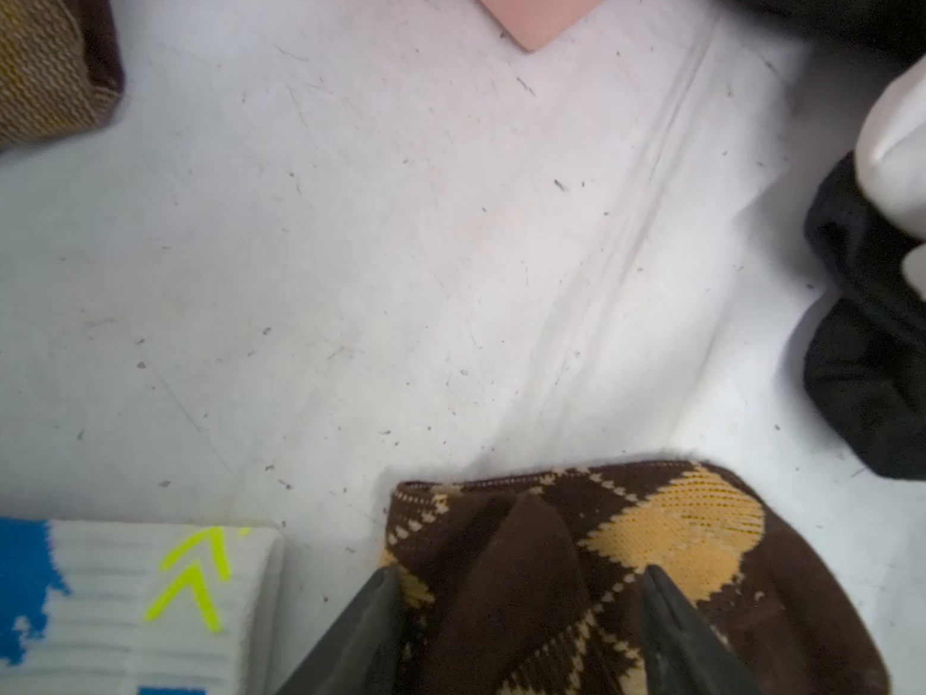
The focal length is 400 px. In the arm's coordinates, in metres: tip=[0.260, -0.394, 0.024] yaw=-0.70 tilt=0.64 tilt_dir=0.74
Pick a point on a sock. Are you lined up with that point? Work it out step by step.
Sock: at (688, 523)
Spot straight below the gripper: (506, 583)
Offset right in the picture: about 0.044 m
Offset up in the picture: about 0.013 m
Picture right, in the arm's axes = (cos(yaw), sin(yaw)) = (cos(-0.70), sin(-0.70)) = (0.765, -0.644)
Picture up, in the arm's axes = (-sin(yaw), cos(yaw)) = (0.644, 0.765)
Move = offset right * picture right + offset up * picture up = 0.044 * (0.765, -0.644) + 0.013 * (0.644, 0.765) = (0.042, -0.018) m
Target = tip + move = (0.260, -0.394) + (0.042, -0.018) = (0.302, -0.412) m
Distance to move = sqrt(0.042^2 + (-0.018)^2) = 0.046 m
Lined up (within 0.02 m)? 0.046 >= 0.02, so no
